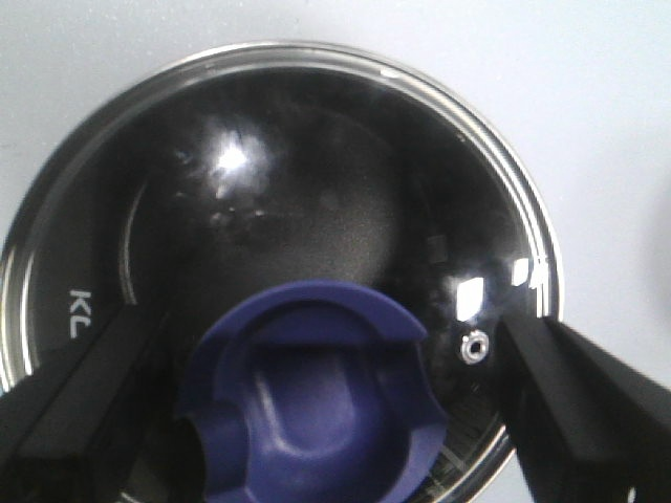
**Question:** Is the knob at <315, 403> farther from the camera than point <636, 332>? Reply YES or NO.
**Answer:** NO

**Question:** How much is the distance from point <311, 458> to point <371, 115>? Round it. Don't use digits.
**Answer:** four inches

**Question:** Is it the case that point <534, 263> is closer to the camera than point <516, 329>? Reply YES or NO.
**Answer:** NO

